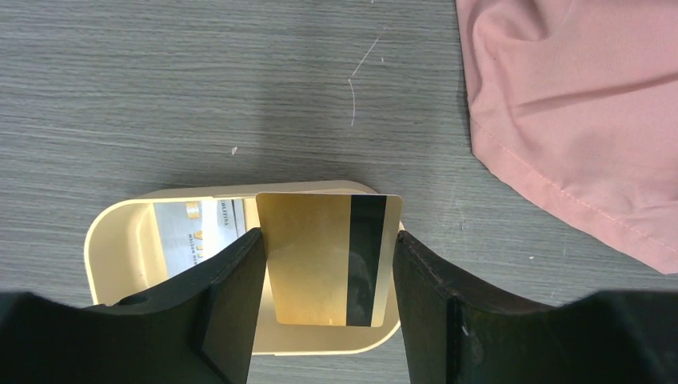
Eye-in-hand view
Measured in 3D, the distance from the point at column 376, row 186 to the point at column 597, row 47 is 14.8 cm.
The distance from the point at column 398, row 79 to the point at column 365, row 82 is 2.1 cm.
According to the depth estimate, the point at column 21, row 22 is 21.8 cm from the camera.
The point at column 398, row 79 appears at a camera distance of 21.8 cm.
